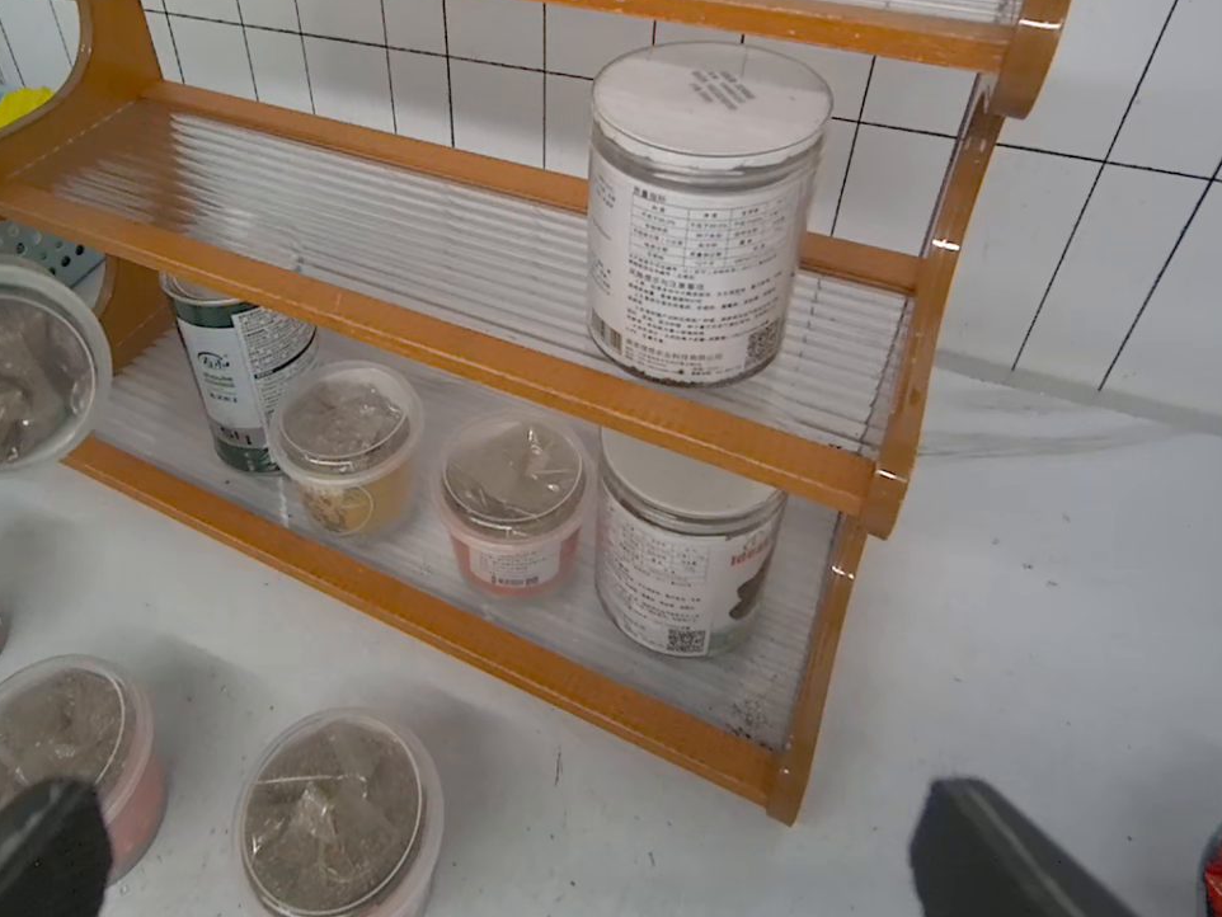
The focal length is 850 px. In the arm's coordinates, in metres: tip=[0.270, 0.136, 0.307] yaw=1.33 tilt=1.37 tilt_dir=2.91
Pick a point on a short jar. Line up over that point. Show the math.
Short jar: at (690, 520)
Where the gripper would land: below the image
Error right in the image: about 0.068 m
Error up in the image: about 0.190 m
Image right, in the arm's axes = (cos(yaw), sin(yaw)) = (cos(1.33), sin(1.33)) = (0.238, 0.971)
Image up, in the arm's axes = (-sin(yaw), cos(yaw)) = (-0.971, 0.238)
Move = error right * image right + error up * image up = 0.068 * (0.238, 0.971) + 0.190 * (-0.971, 0.238) = (-0.168, 0.111) m
New position = tip + move = (0.270, 0.136) + (-0.168, 0.111) = (0.102, 0.247) m
Distance to move = sqrt((-0.168)^2 + 0.111^2) = 0.201 m
Lined up to begin with (within 0.02 m)? 0.201 >= 0.02, so no
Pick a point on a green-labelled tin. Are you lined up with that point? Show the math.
Green-labelled tin: at (250, 351)
Where the gripper would land: below the image
Error right in the image: about -0.143 m
Error up in the image: about 0.301 m
Image right, in the arm's axes = (cos(yaw), sin(yaw)) = (cos(1.33), sin(1.33)) = (0.238, 0.971)
Image up, in the arm's axes = (-sin(yaw), cos(yaw)) = (-0.971, 0.238)
Move = error right * image right + error up * image up = -0.143 * (0.238, 0.971) + 0.301 * (-0.971, 0.238) = (-0.326, -0.067) m
New position = tip + move = (0.270, 0.136) + (-0.326, -0.067) = (-0.056, 0.069) m
Distance to move = sqrt((-0.326)^2 + (-0.067)^2) = 0.333 m
Lined up (within 0.02 m)? 0.333 >= 0.02, so no
